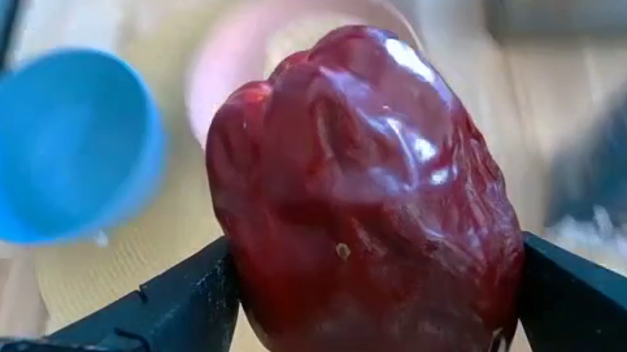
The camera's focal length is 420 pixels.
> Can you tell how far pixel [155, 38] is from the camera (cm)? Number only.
41.9
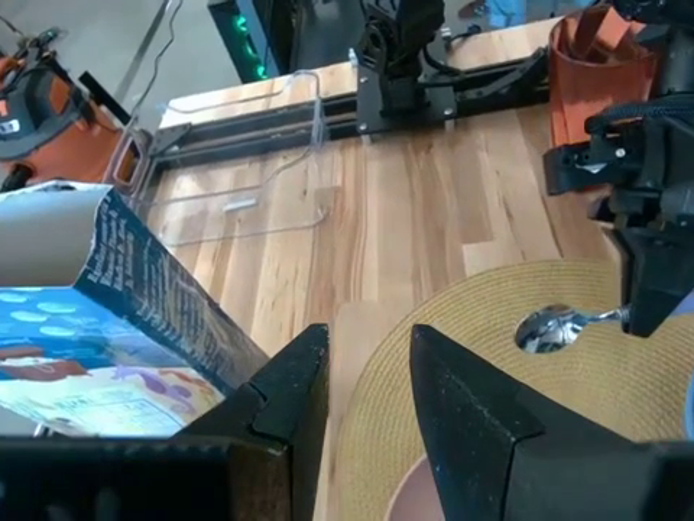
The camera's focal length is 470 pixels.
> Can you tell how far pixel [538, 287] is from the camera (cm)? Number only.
44.8
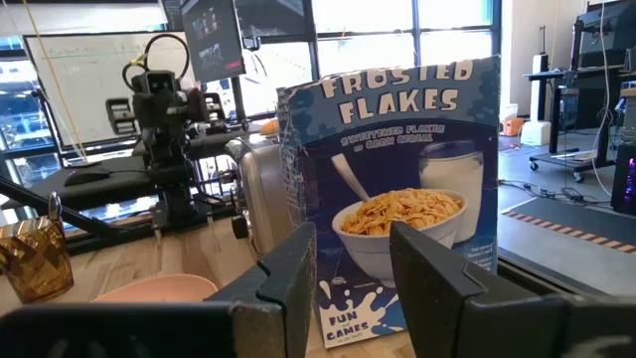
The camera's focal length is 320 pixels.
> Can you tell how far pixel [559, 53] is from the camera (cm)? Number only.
411.8
